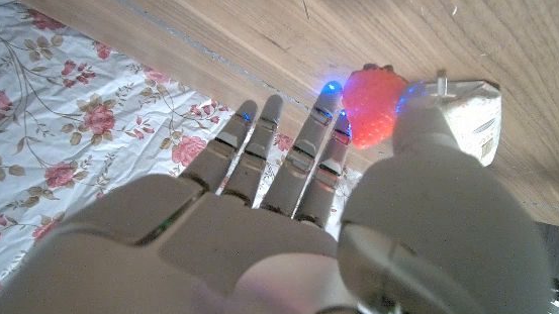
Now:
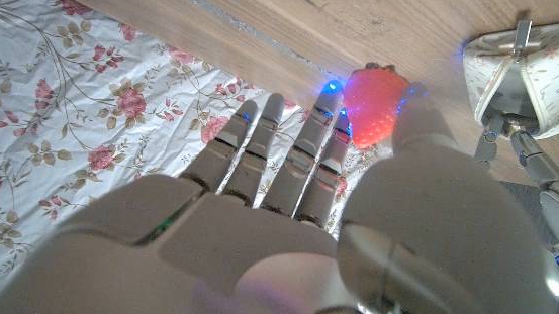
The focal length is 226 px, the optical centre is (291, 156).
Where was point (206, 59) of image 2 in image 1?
[182, 80]
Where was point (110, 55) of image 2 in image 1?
[81, 70]
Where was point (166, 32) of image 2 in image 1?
[142, 54]
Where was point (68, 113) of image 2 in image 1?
[27, 127]
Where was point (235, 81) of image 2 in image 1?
[210, 103]
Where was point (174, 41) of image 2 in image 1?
[150, 62]
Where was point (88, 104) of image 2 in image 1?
[51, 118]
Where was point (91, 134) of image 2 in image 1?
[51, 150]
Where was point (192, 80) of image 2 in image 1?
[166, 100]
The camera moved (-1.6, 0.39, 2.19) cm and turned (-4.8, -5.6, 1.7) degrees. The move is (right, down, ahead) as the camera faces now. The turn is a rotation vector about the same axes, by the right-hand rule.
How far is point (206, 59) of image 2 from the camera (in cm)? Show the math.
In image 1: (182, 80)
Lens distortion: small, but non-square pixels can throw off triangulation
Estimated depth ≈ 51.9 cm
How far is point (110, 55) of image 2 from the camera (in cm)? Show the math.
In image 1: (81, 70)
Lens distortion: small, but non-square pixels can throw off triangulation
Estimated depth ≈ 48.0 cm
